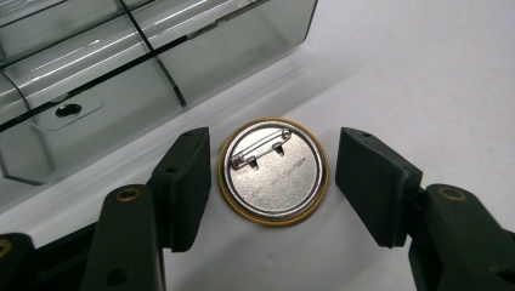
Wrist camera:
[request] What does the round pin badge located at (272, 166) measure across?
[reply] About 43 millimetres, judging by the image.
